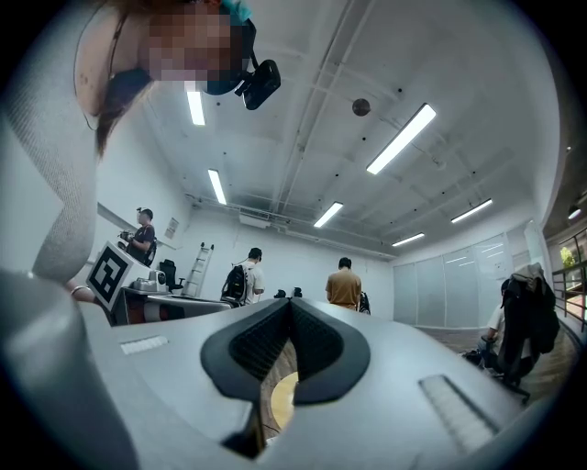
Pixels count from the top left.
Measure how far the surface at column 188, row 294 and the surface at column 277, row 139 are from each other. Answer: 4.26 meters
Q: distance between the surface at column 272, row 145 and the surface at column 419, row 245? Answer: 5.05 meters
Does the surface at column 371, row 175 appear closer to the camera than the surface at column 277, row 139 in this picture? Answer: No
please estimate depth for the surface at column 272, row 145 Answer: 2.19 meters
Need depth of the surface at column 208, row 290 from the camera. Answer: 3.25 meters
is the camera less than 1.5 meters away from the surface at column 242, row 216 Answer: No
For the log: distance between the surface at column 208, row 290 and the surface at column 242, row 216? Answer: 2.24 meters
